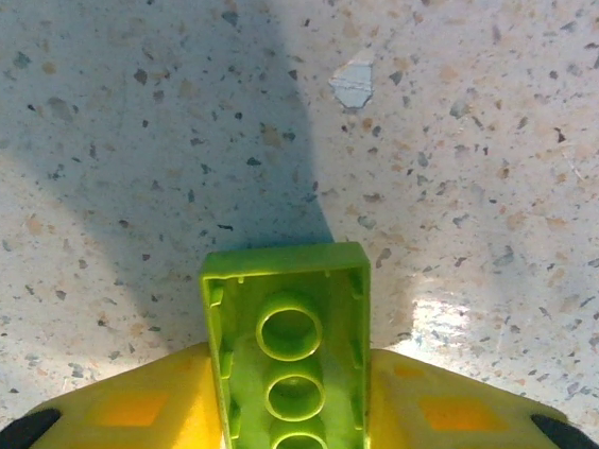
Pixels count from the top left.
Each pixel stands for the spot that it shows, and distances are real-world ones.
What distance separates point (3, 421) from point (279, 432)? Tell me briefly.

The Euclidean distance from point (3, 421) to point (279, 432) measures 71 millimetres.

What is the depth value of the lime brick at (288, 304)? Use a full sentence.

From the viewpoint of this photo, the lime brick at (288, 304) is 80 millimetres away.

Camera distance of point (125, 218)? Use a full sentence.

The estimated depth of point (125, 218) from the camera is 85 millimetres.

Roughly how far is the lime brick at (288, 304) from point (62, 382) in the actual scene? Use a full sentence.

Between the lime brick at (288, 304) and point (62, 382), the distance is 63 millimetres.

